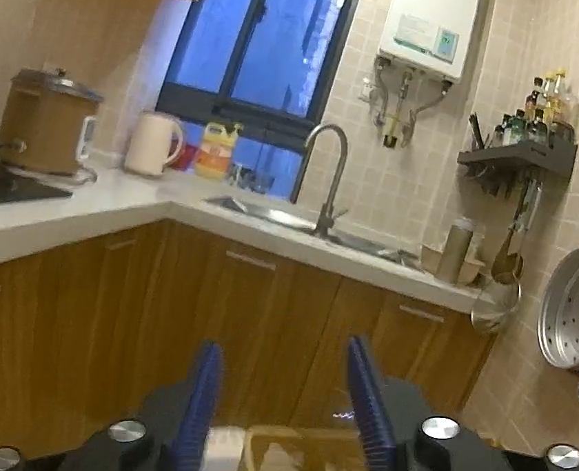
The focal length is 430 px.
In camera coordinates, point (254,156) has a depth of 1.74 meters.
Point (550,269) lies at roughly 0.95 meters from the camera.
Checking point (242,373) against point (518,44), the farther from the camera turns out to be point (518,44).
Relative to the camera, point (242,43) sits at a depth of 1.70 meters.
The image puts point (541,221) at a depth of 1.07 meters.
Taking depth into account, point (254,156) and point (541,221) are 1.13 meters apart.
